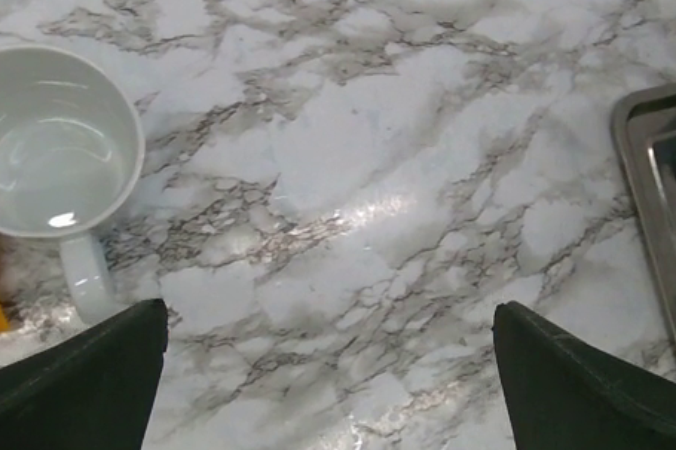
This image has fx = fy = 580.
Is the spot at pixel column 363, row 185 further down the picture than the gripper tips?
no
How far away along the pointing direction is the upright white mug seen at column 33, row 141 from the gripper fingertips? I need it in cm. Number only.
17.5
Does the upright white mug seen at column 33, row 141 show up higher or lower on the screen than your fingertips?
higher
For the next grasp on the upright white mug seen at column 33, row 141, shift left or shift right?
left
